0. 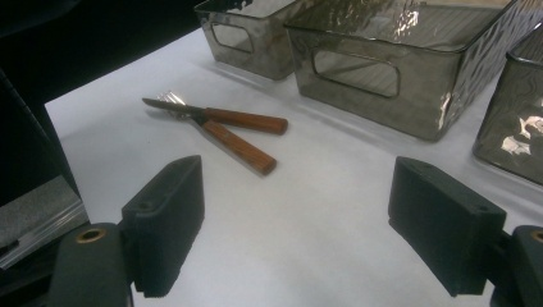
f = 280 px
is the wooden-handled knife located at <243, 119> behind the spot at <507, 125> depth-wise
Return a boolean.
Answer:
True
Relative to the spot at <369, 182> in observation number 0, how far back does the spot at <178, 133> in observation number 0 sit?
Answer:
10.1 cm
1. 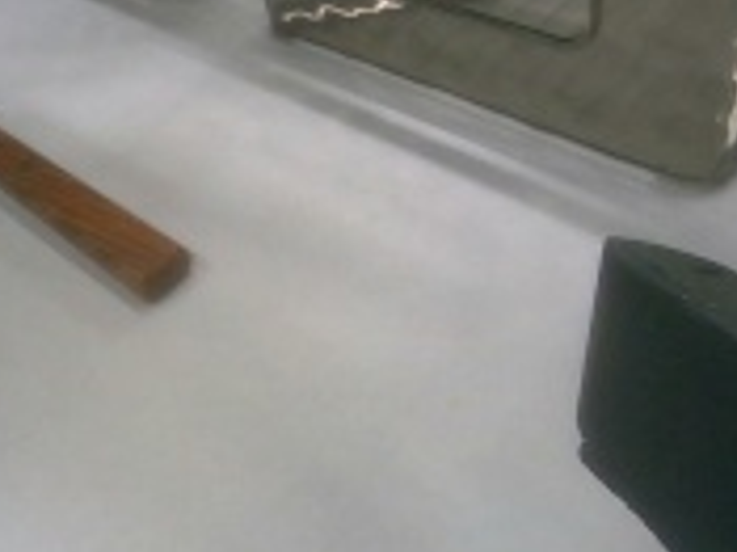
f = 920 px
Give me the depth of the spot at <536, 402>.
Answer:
20.2 cm
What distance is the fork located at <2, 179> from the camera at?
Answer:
25.1 cm
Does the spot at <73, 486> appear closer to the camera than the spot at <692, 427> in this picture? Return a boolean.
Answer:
False
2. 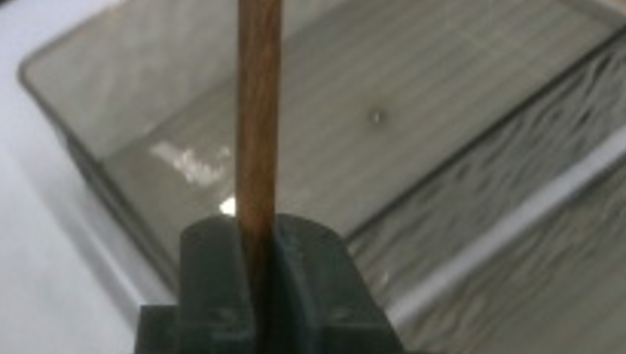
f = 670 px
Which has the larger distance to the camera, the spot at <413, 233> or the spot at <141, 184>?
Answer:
The spot at <141, 184>
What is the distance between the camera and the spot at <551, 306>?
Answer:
26.9 cm
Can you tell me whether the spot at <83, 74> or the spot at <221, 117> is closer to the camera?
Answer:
The spot at <83, 74>
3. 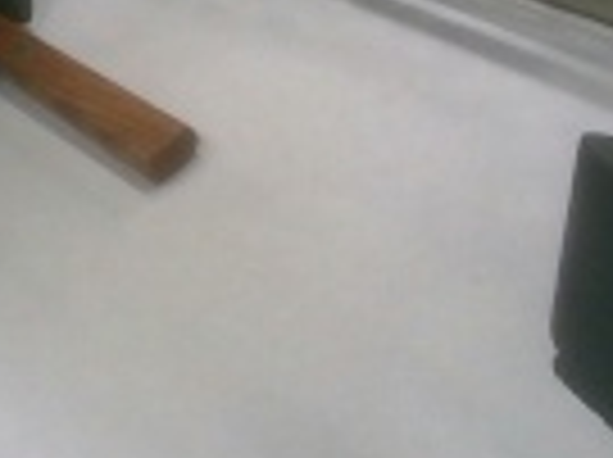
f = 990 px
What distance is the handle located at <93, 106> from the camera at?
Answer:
24.8 cm
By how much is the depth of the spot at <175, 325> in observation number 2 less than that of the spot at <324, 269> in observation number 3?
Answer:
14.5 cm
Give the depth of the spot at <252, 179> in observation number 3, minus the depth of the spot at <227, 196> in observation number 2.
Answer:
-6.9 cm
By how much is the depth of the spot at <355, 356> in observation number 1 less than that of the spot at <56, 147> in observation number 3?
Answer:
4.2 cm
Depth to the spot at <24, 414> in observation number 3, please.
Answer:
20.4 cm
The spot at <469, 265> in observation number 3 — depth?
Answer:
21.8 cm
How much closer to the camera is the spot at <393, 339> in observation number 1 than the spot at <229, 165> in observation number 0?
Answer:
3.8 cm
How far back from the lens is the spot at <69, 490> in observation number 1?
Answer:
19.3 cm
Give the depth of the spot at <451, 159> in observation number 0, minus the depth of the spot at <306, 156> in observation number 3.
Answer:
-4.1 cm
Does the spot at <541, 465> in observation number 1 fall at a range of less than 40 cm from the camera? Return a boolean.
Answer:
True
